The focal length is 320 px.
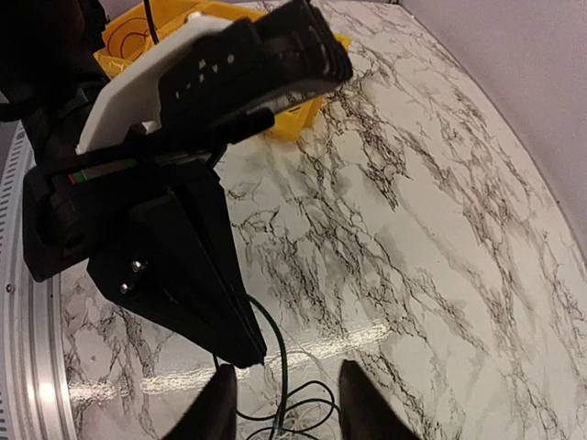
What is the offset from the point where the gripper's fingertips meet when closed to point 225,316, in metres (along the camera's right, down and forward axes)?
(-0.025, -0.013, 0.024)

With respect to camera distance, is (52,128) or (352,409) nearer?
(352,409)

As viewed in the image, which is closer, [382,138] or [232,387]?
[232,387]

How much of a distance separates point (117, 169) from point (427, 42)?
0.688 m

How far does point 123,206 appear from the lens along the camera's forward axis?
96 millimetres

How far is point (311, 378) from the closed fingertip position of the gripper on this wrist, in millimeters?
192

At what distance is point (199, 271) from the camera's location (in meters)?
0.112

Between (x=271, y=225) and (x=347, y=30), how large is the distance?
451mm

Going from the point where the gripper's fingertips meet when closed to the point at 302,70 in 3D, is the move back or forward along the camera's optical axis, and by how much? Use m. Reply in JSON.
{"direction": "back", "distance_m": 0.028}

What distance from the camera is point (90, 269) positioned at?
0.129 m

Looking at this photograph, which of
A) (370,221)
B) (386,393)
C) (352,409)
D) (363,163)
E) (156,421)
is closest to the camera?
(352,409)

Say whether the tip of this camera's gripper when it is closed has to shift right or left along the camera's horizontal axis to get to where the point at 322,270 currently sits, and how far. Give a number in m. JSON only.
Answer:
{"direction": "right", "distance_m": 0.035}

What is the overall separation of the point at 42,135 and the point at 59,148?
1.6 centimetres

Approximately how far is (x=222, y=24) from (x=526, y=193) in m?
0.501

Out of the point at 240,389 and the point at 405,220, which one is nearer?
the point at 240,389

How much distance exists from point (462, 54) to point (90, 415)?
2.768ft

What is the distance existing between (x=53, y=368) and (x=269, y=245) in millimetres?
263

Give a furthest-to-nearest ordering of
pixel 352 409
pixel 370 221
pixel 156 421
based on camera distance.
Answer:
pixel 370 221
pixel 156 421
pixel 352 409

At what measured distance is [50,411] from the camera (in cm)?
21.2

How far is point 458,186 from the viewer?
1.239 ft

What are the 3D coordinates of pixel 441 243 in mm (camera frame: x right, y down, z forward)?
(180, 30, 336)

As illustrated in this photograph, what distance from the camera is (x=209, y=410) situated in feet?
0.215

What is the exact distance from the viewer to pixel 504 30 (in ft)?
1.367

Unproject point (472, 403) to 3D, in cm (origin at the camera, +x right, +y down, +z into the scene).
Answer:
(19.4, 19.4, 25.0)

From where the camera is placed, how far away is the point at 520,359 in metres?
0.273

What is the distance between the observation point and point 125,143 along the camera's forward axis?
11.1 centimetres

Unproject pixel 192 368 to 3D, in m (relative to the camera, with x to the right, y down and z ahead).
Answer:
(-0.084, 0.135, 0.255)
